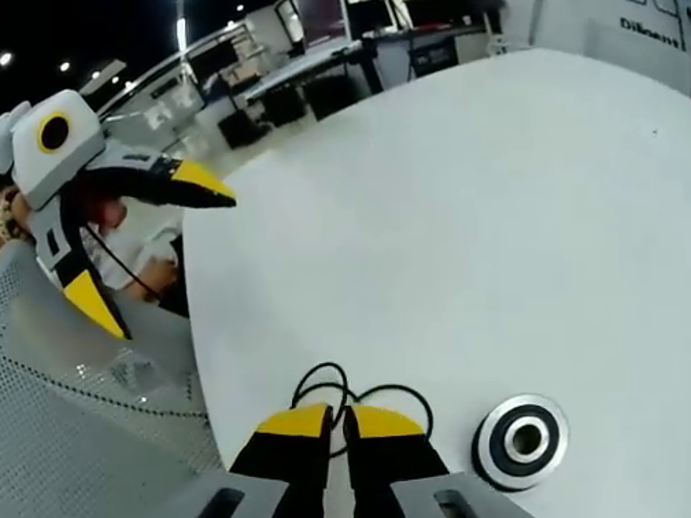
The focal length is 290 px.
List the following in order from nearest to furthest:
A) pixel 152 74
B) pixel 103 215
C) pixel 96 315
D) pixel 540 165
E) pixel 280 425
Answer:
pixel 280 425
pixel 96 315
pixel 103 215
pixel 540 165
pixel 152 74

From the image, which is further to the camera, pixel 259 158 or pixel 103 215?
pixel 259 158

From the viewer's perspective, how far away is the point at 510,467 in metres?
0.077

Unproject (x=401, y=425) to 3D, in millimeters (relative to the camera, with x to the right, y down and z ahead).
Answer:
(18, 55, 83)

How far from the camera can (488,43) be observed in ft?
5.049

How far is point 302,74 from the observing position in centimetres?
49.9

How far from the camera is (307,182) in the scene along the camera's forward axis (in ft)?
1.065

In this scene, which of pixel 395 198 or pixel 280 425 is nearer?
pixel 280 425

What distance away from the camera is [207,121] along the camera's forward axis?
10.082ft

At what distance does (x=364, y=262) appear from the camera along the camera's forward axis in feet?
0.685

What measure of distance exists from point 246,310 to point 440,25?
8.310 feet

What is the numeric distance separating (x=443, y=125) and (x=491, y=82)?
22.6 centimetres

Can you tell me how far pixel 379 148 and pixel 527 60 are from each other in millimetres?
591

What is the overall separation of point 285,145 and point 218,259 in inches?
10.23

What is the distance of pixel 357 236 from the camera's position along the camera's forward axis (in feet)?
0.757

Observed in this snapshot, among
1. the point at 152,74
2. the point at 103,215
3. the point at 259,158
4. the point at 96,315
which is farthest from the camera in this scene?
the point at 152,74

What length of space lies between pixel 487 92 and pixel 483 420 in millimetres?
474

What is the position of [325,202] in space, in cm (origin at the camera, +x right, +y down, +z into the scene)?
(-1.9, -5.6, 28.2)

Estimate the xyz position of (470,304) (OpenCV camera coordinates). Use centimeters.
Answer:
(7.3, 2.7, 15.6)

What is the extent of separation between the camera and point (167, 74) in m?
3.586

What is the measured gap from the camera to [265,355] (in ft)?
0.584

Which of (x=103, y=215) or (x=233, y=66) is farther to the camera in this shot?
(x=233, y=66)

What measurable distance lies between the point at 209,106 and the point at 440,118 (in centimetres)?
362.8
